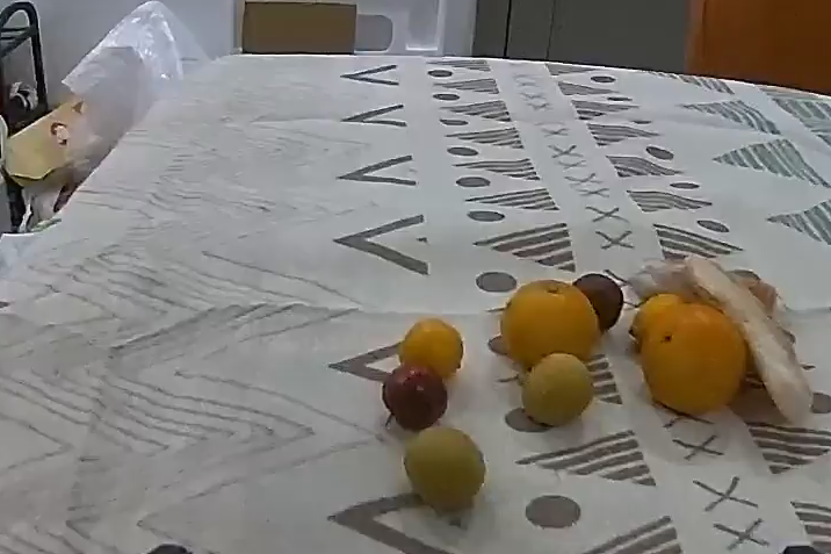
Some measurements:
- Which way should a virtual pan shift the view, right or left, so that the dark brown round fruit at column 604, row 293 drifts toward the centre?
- Right
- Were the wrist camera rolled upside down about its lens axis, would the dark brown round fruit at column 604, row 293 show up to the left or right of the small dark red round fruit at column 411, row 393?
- Left
